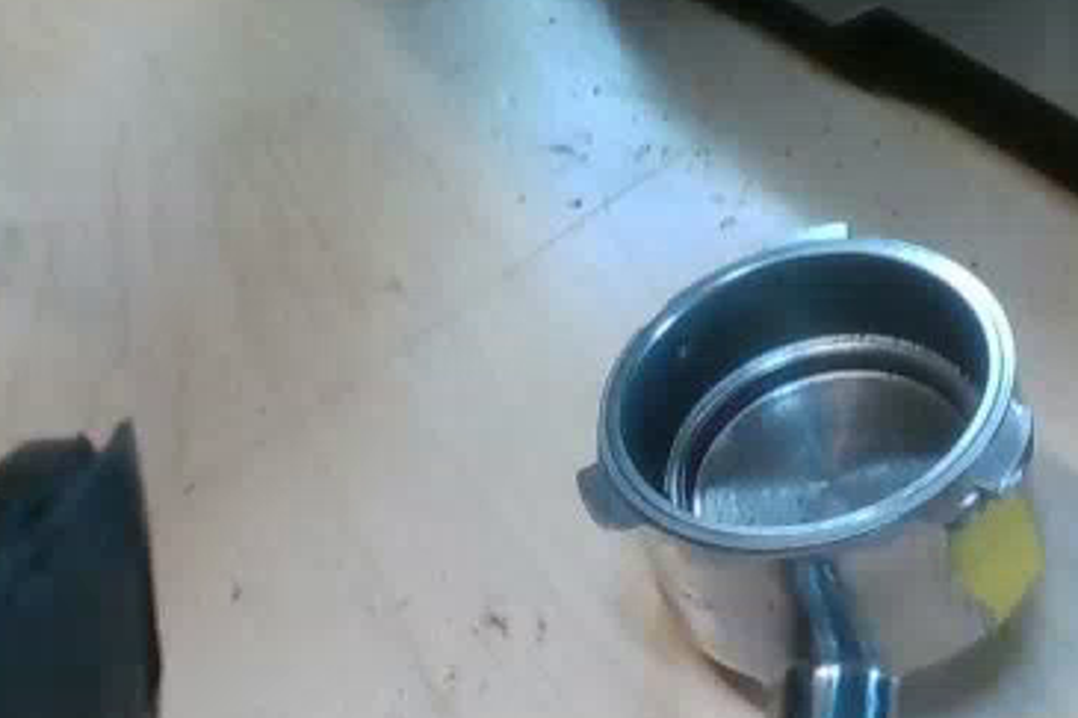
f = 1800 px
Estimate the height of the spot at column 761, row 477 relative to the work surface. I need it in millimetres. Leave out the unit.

18

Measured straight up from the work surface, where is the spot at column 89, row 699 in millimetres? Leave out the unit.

148

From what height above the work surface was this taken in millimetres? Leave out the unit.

236

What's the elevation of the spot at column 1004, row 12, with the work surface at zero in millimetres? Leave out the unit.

37

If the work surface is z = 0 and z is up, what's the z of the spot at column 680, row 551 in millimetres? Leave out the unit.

35

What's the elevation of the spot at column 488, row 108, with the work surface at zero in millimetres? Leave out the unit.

0

